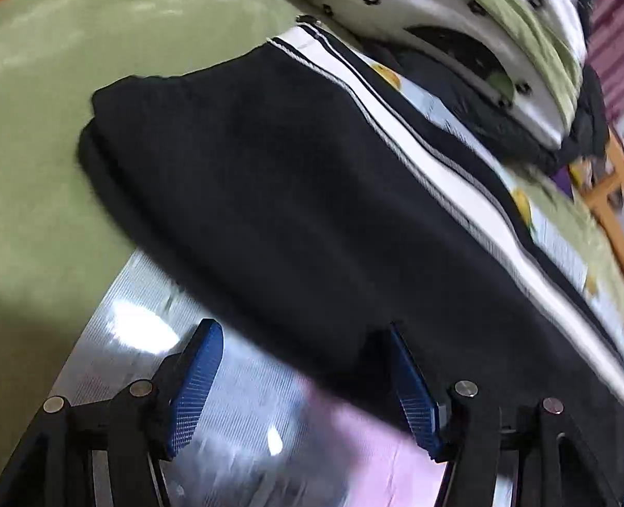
Input: Which is the more distant of point (124, 63) and point (490, 106)?
Output: Point (490, 106).
Input: Give a pixel on the glossy fruit-print mat, and its distance along the optical axis in cm. If it isn't there, say unknown.
Output: (257, 465), 10 cm
